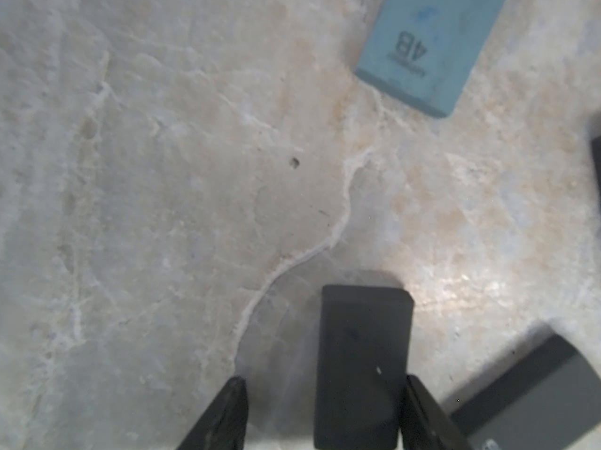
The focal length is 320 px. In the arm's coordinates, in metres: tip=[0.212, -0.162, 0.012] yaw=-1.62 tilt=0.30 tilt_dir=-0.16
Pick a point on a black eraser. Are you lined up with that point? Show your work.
Black eraser: pixel (361, 370)
Going straight down, the gripper lands at: (325, 387)
Gap right in the picture ≈ 0.009 m
Gap up in the picture ≈ 0.011 m
Picture right, in the arm's axes = (cos(yaw), sin(yaw)) = (cos(-1.62), sin(-1.62)) = (-0.049, -0.999)
Picture up, in the arm's axes = (-sin(yaw), cos(yaw)) = (0.999, -0.049)
Move = gap right × picture right + gap up × picture up = 0.009 × (-0.049, -0.999) + 0.011 × (0.999, -0.049) = (0.011, -0.010) m
Target = tip + move = (0.212, -0.162) + (0.011, -0.010) = (0.223, -0.172) m
Distance to move = √(0.011² + (-0.010)²) = 0.015 m
Lined up (within 0.02 m)? 0.015 < 0.02, so yes
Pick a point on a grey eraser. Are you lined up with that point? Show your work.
Grey eraser: pixel (534, 409)
Going straight down, the gripper lands at: (325, 387)
Gap right in the picture ≈ 0.059 m
Gap up in the picture ≈ -0.003 m
Picture right, in the arm's axes = (cos(yaw), sin(yaw)) = (cos(-1.62), sin(-1.62)) = (-0.049, -0.999)
Picture up, in the arm's axes = (-sin(yaw), cos(yaw)) = (0.999, -0.049)
Move = gap right × picture right + gap up × picture up = 0.059 × (-0.049, -0.999) + (-0.003) × (0.999, -0.049) = (-0.006, -0.059) m
Target = tip + move = (0.212, -0.162) + (-0.006, -0.059) = (0.206, -0.221) m
Distance to move = √((-0.006)² + (-0.059)²) = 0.059 m
Lined up (within 0.02 m)? 0.059 ≥ 0.02, so no
